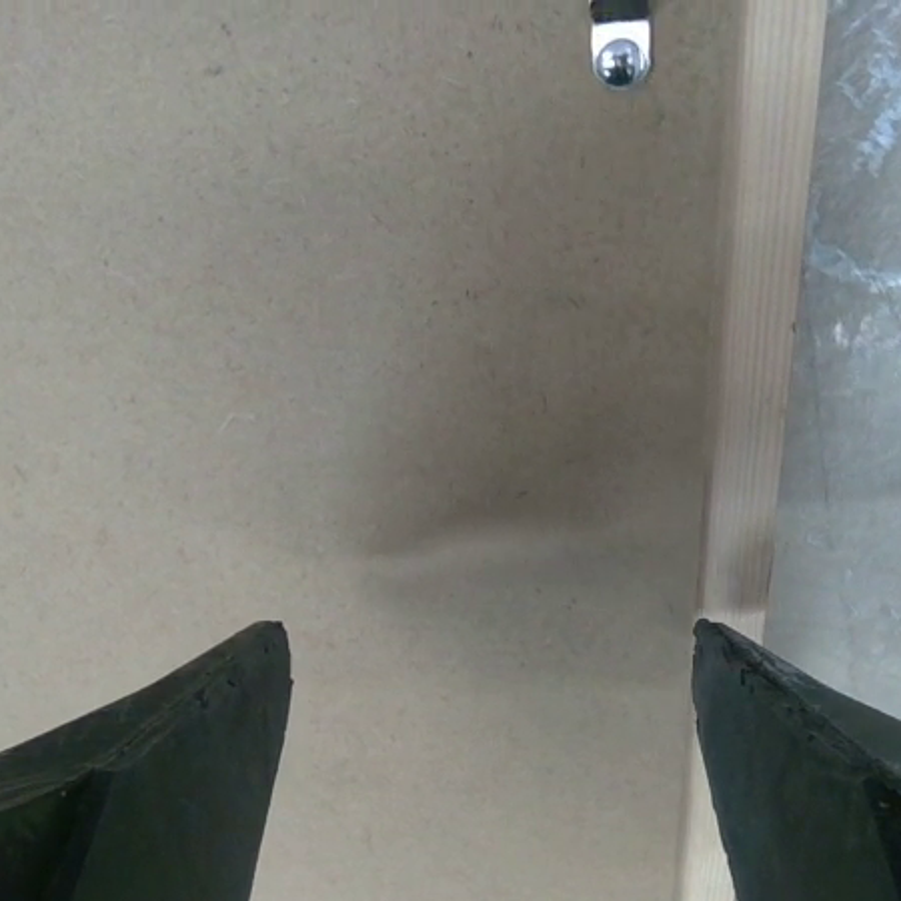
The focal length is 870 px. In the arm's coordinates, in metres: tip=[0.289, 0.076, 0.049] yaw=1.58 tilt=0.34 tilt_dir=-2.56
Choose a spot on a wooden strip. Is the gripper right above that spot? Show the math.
Wooden strip: at (751, 425)
Going straight down, the gripper lands at: (519, 546)
Error right in the image: about 0.041 m
Error up in the image: about 0.031 m
Image right, in the arm's axes = (cos(yaw), sin(yaw)) = (cos(1.58), sin(1.58)) = (-0.009, 1.000)
Image up, in the arm's axes = (-sin(yaw), cos(yaw)) = (-1.000, -0.009)
Move = error right * image right + error up * image up = 0.041 * (-0.009, 1.000) + 0.031 * (-1.000, -0.009) = (-0.031, 0.041) m
New position = tip + move = (0.289, 0.076) + (-0.031, 0.041) = (0.258, 0.117) m
Distance to move = sqrt((-0.031)^2 + 0.041^2) = 0.051 m
Lined up (within 0.02 m)? 0.051 >= 0.02, so no
